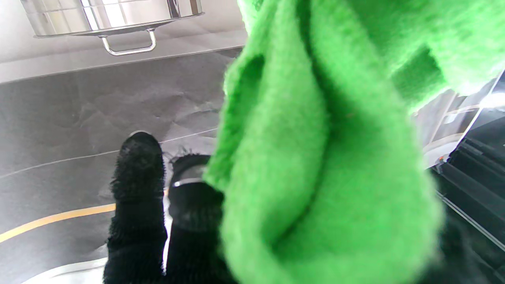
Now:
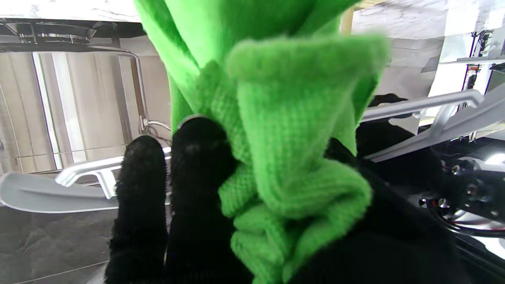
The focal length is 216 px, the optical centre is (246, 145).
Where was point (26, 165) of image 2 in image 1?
[56, 22]
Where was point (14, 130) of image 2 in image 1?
out of view
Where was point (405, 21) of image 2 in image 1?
out of view
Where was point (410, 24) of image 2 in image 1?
out of view
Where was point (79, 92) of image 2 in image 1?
out of view
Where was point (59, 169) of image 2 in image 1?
[94, 31]
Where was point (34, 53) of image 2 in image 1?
out of view
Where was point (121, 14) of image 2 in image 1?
out of view
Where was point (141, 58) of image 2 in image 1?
out of view
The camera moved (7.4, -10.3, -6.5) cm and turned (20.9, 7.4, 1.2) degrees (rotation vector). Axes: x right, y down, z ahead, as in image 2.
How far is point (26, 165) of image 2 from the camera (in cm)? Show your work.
Match in image 1: (56, 22)
Lens distortion: small
Corrected for the turn = (56, 22) rotated by (-20.9, -7.4, -1.2) degrees = (29, 107)
Parallax in y = 107 - 165 = -58 px
Pixels from centre = 107 - 145 = -38 px
Depth = (focal length * move down - pixels from centre * move ahead) / parallax = (216 * (-10.3) - (-38) * (-6.5)) / (-58) = (-2224.8 - 247) / (-58) = -2471.8 / (-58) = 42.6 cm
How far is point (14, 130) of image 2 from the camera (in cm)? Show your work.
Match in image 1: out of view, so can't triangulate
Depth by eye ≈ 40.5 cm
